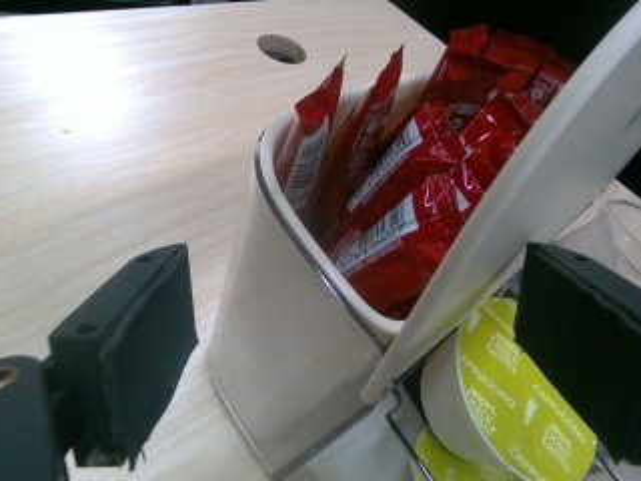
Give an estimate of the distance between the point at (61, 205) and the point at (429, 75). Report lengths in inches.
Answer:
8 inches
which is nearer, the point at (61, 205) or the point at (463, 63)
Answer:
the point at (463, 63)
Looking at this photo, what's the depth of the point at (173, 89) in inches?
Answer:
13 inches
